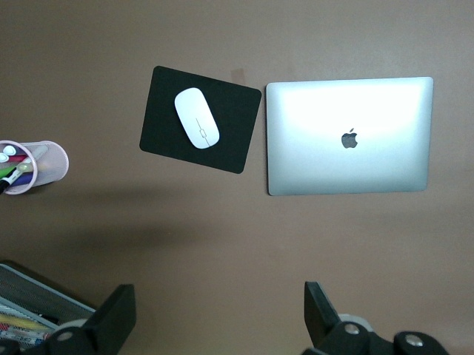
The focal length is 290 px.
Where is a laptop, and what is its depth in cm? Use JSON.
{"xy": [343, 136], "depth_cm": 53.3}
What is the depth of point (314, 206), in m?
0.56
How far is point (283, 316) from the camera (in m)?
0.60
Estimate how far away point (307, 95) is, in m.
0.52
